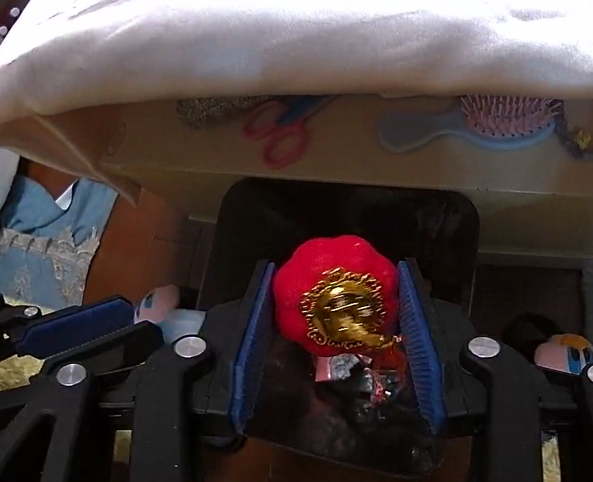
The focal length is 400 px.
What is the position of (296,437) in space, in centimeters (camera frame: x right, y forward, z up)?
(-0.2, 25.4, -13.5)

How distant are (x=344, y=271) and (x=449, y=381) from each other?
0.149 ft

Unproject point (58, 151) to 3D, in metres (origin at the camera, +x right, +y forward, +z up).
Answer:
(-0.241, 0.347, 0.079)

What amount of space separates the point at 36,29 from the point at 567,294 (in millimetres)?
581

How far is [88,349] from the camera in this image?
132 mm

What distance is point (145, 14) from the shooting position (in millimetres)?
165

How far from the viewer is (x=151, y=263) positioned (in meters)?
0.619

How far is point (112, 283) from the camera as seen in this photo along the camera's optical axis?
25.11 inches

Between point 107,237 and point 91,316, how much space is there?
0.564 metres

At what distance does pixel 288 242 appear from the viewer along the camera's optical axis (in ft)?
0.958

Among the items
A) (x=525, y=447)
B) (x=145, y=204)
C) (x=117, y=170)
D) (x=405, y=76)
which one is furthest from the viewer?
(x=145, y=204)

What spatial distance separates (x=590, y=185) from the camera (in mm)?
217

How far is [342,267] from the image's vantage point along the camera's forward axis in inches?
4.34

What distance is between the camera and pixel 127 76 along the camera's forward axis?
0.176 metres

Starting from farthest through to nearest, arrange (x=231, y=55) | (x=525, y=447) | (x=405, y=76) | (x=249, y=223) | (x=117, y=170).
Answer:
(x=117, y=170)
(x=249, y=223)
(x=231, y=55)
(x=405, y=76)
(x=525, y=447)

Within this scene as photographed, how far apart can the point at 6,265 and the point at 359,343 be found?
0.961 meters

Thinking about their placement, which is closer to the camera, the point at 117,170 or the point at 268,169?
the point at 268,169

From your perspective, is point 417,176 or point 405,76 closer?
point 405,76

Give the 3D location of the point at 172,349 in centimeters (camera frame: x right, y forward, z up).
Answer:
(-2.7, 8.4, -2.4)

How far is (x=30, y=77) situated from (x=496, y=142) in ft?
1.039

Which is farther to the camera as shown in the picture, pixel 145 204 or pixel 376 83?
pixel 145 204

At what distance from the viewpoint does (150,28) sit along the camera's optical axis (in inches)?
6.39

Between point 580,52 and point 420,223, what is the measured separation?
172 mm
